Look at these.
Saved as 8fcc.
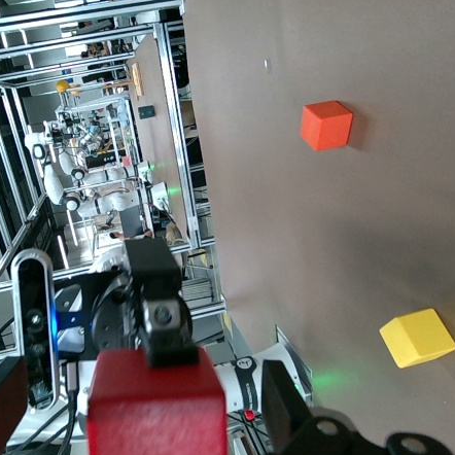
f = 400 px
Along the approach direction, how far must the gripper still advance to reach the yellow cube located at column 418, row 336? Approximately 27.1 cm.
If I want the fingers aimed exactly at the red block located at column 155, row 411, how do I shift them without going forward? Right by 0.4 cm, down by 1.0 cm.
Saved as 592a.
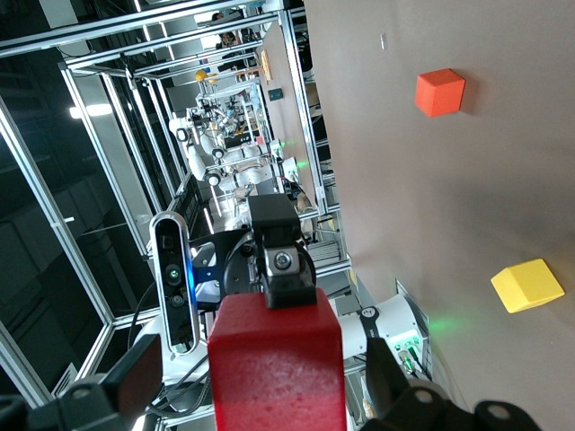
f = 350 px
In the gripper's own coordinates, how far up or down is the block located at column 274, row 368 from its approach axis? Down by 0.4 cm.
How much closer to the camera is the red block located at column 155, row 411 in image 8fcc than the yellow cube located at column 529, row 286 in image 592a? 27.4 cm.
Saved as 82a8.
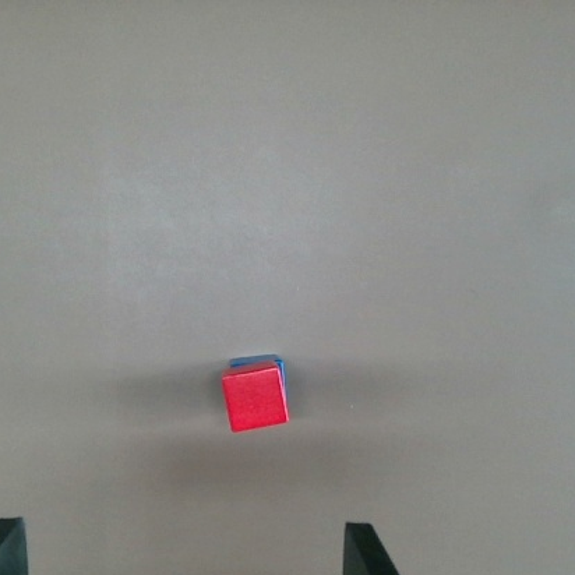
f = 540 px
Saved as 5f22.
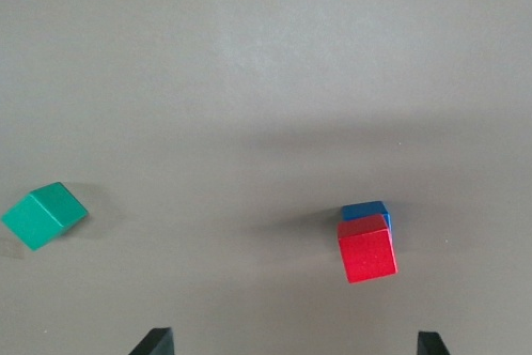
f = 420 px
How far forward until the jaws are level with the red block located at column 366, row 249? Approximately 23.2 cm.
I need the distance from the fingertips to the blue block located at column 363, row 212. Approximately 30.2 cm.
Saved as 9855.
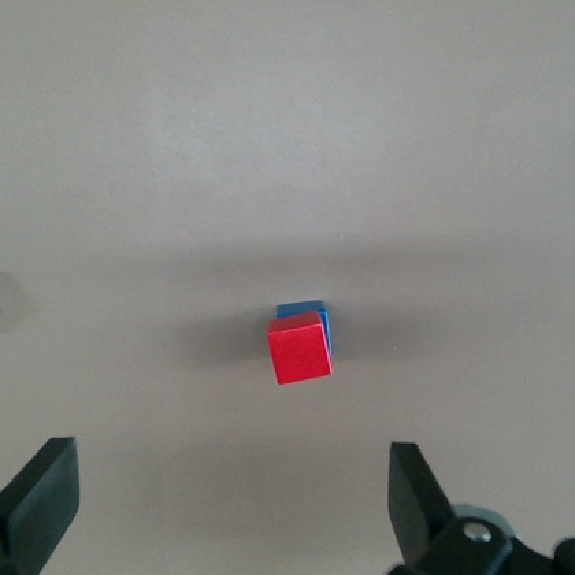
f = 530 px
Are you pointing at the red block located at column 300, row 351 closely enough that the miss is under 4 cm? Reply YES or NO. NO.
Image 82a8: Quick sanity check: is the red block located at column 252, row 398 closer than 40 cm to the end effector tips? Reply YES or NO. YES.
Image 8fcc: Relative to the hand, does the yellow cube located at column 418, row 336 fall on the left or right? Right.
